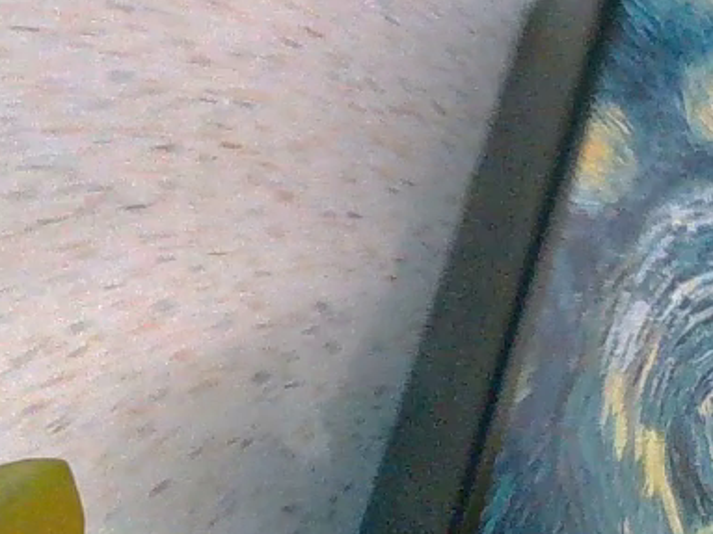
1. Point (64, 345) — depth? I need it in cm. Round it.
20 cm or so.
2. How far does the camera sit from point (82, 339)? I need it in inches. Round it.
It's roughly 8 in from the lens.
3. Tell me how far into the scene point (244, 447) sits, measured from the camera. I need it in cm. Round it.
The depth is 21 cm.
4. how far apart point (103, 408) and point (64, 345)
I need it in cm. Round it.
2 cm or so.
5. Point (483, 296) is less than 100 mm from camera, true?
nope
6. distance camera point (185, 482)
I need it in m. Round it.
Approximately 0.20 m.
